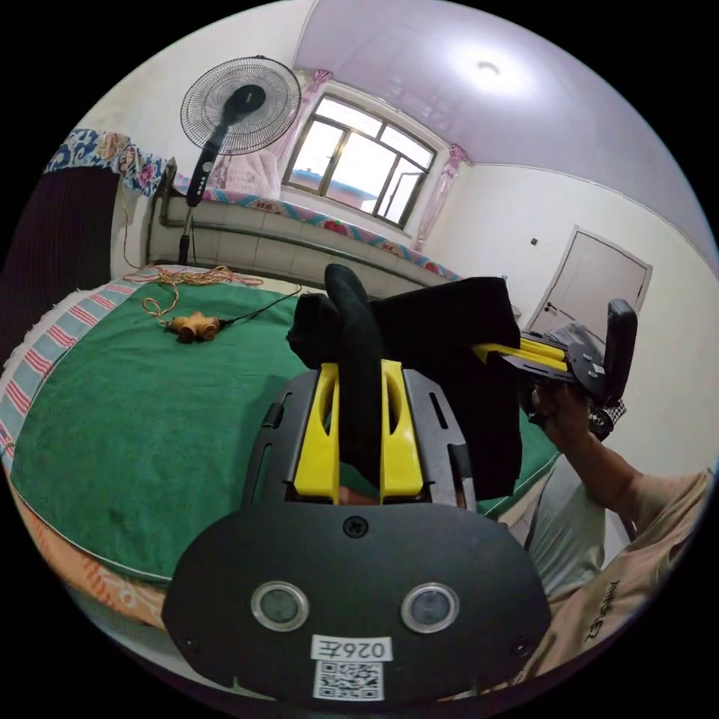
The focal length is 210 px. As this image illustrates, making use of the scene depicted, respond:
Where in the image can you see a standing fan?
[238, 96]

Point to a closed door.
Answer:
(592, 281)

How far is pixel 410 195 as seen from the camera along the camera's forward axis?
3.155 metres

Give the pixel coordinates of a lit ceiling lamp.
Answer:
(486,67)

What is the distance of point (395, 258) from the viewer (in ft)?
4.777

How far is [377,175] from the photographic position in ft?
9.104

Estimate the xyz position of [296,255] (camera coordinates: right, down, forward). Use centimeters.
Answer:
(-43.4, -71.0, 122.3)

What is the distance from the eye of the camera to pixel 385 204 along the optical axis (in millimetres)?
3168

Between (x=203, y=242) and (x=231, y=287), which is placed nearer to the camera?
(x=231, y=287)

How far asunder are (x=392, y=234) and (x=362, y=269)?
8.598 feet

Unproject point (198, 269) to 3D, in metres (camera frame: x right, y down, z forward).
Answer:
(-0.752, -0.439, 0.730)

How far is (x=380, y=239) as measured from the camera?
1324mm

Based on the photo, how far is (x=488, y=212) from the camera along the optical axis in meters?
2.588

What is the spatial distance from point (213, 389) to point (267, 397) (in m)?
0.101

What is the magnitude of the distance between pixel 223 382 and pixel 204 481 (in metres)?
0.195

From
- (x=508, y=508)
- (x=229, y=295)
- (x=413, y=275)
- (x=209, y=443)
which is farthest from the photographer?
(x=413, y=275)

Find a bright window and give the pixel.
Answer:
(357, 169)

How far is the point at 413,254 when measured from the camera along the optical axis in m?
1.464

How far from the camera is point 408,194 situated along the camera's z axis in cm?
314.4

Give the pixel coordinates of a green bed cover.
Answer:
(142, 419)

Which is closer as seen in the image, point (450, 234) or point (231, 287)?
point (231, 287)

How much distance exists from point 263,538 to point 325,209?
3801 mm
